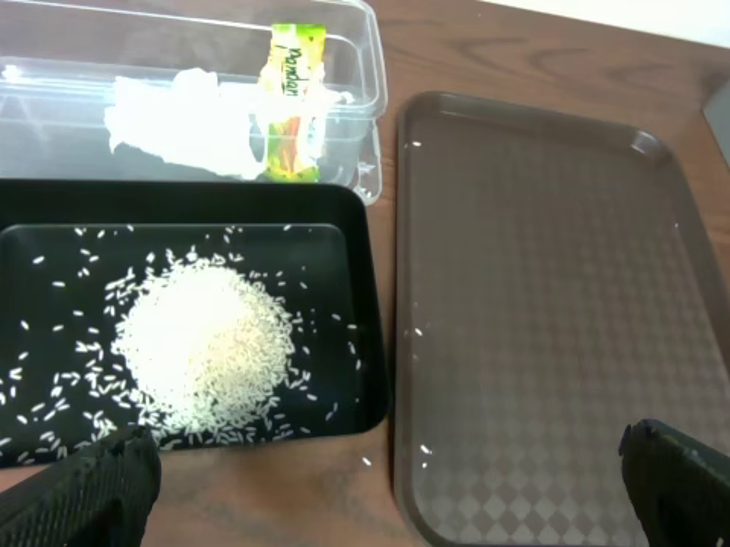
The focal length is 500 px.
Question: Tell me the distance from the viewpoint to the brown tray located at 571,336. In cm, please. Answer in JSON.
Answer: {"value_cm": 40.0}

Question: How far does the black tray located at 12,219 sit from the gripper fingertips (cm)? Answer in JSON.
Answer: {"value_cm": 37.5}

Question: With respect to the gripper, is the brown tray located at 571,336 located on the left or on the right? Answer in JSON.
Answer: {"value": "right"}

